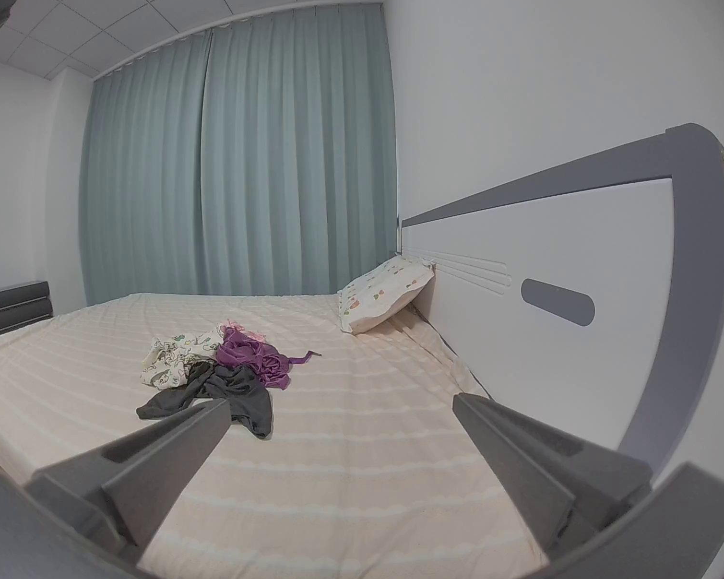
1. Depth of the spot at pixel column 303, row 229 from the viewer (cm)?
177.4 centimetres
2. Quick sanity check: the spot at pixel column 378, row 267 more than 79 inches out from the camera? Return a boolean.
false
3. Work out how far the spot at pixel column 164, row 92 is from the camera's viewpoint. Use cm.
144.6 centimetres
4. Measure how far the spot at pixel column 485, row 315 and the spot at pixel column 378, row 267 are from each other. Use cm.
92.8 centimetres
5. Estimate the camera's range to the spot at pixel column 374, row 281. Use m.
1.175 metres
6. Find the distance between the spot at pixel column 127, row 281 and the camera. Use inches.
70.6 inches
